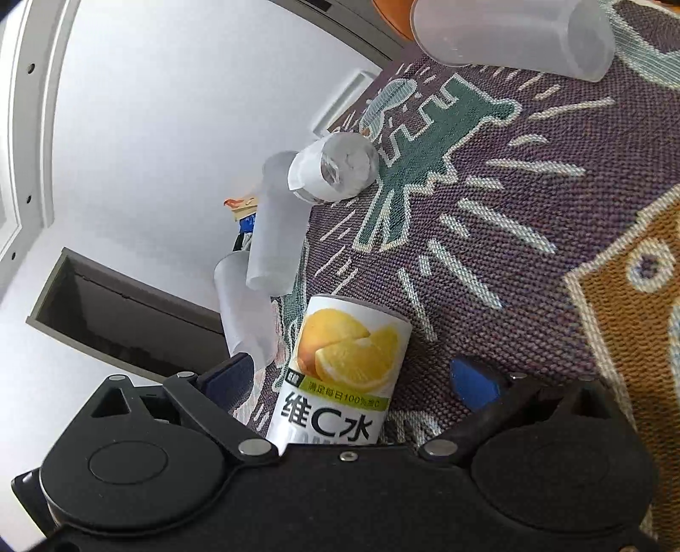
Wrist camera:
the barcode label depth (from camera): Not found.
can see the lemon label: Yes.
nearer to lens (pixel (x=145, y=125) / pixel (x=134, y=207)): Pixel (x=145, y=125).
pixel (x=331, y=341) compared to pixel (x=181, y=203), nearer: Pixel (x=331, y=341).
